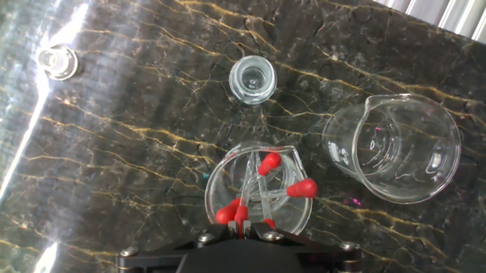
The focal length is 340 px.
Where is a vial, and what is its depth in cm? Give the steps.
Position in the image: (252, 74)
Opposite edges: (242, 58), (263, 101)
Size in pixels = sqrt((263 - 242)^2 + (101 - 58)^2) = 48 px
Actual size ≈ 4.3 cm
Depth = focal length * actual size / size in pixels = 340 * 4.3 / 48 = 30.5 cm
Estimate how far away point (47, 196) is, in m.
0.38
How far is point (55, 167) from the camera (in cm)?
37.3
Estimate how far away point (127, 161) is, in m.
0.37
